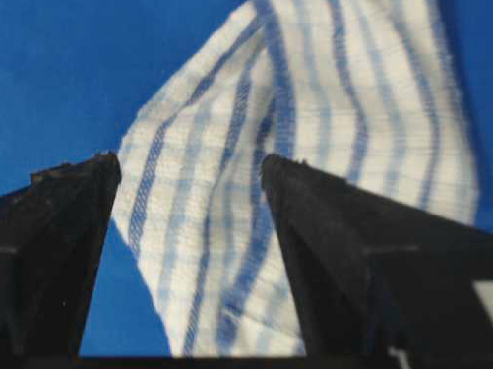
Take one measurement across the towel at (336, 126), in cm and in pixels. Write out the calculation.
Real span ≈ 12.4 cm
Edges: (131, 126), (466, 126)
Span in the image = 466 − 131 = 335 px
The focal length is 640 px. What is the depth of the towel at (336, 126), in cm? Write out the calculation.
Distance = focal length × real span / span in the image = 640 × 12.4 / 335 = 23.7 cm
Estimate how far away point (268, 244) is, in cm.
23.2
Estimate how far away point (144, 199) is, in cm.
23.6
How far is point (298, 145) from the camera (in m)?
0.231
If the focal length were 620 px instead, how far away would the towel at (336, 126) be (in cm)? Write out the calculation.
Distance = focal length × real span / span in the image = 620 × 12.4 / 335 = 22.9 cm
